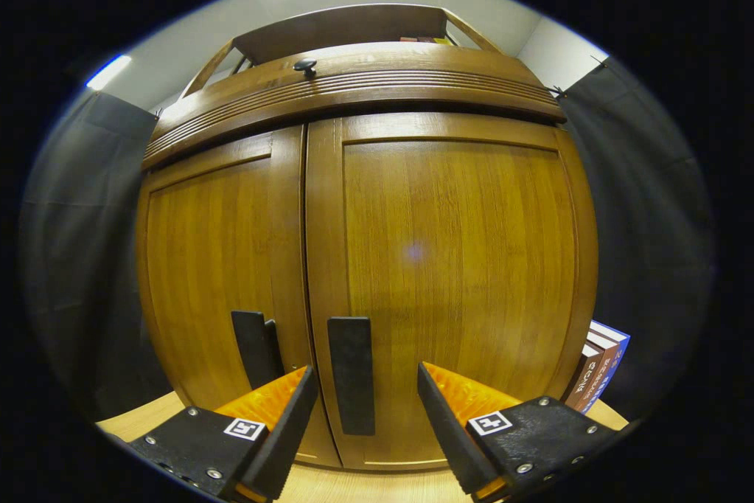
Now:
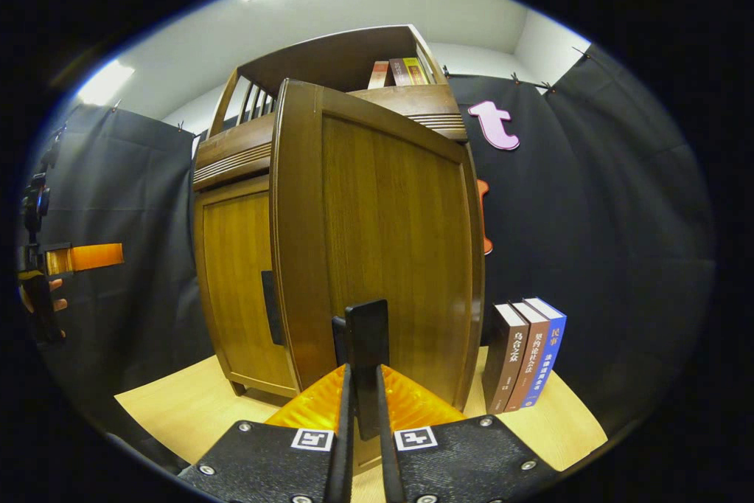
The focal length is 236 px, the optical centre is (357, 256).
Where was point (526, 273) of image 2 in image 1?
hidden
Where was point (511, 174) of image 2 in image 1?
hidden
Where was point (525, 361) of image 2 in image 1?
[588, 388]
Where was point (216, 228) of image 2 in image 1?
[163, 225]
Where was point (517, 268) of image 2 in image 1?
hidden
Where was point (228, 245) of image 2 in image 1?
[177, 254]
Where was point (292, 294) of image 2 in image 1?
moved
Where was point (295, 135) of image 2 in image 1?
moved
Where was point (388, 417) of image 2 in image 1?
on the gripper
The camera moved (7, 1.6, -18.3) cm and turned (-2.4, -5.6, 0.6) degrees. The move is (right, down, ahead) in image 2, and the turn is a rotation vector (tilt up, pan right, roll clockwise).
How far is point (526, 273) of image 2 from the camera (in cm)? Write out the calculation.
In image 1: hidden, so can't triangulate
Depth by eye ≈ 73.1 cm
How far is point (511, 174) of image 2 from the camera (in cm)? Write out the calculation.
In image 1: hidden, so can't triangulate
Depth by eye ≈ 72.5 cm
